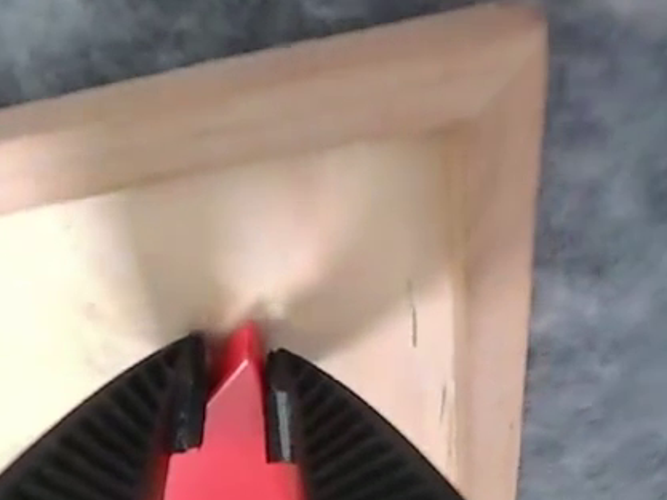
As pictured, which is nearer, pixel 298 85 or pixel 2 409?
pixel 298 85

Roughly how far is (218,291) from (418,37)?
51 millimetres

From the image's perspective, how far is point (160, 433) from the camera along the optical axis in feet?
0.33

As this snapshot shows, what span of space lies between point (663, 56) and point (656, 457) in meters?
0.10

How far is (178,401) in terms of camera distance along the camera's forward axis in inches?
4.24

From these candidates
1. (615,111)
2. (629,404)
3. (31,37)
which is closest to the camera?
(31,37)

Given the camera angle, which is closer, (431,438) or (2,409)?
(2,409)

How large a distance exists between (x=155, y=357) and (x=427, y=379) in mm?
53

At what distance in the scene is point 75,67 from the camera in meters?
0.09

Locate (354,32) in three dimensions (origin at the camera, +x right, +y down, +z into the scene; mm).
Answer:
(3, -27, 91)

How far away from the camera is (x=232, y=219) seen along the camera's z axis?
107 mm

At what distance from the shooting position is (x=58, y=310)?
113 mm

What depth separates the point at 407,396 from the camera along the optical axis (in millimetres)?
141

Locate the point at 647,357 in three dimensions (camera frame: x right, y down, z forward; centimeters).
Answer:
(5.9, 2.0, 14.1)

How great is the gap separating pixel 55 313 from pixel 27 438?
0.03 metres

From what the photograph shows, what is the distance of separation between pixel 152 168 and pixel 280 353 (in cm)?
4.1

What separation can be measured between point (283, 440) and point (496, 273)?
1.67 inches

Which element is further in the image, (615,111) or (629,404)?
(629,404)

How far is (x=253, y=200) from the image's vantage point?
10.5cm

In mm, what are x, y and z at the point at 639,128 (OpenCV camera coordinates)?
(44, -17, 108)

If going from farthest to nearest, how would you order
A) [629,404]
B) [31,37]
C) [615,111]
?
1. [629,404]
2. [615,111]
3. [31,37]

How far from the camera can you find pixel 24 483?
0.286ft

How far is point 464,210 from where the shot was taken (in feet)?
0.35
